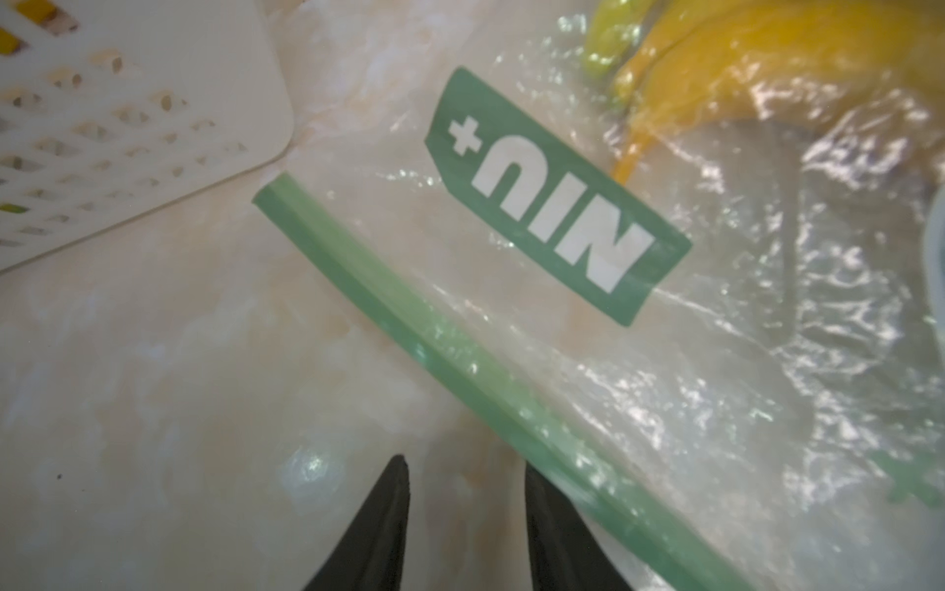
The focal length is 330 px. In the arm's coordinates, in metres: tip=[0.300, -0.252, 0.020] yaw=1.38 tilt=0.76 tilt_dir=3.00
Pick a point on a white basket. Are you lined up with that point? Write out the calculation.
White basket: at (145, 107)
Going straight down, the gripper lands at: (470, 466)
Offset right in the picture ≈ -0.087 m
Offset up in the picture ≈ 0.091 m
Picture right, in the arm's axes = (cos(yaw), sin(yaw)) = (cos(1.38), sin(1.38)) = (0.190, 0.982)
Picture up, in the arm's axes = (-sin(yaw), cos(yaw)) = (-0.982, 0.190)
Move = offset right × picture right + offset up × picture up = -0.087 × (0.190, 0.982) + 0.091 × (-0.982, 0.190) = (-0.106, -0.068) m
New position = tip + move = (0.300, -0.252) + (-0.106, -0.068) = (0.194, -0.320) m
Length of the move = √((-0.106)² + (-0.068)²) = 0.126 m
Lined up (within 0.02 m)? 0.126 ≥ 0.02, so no
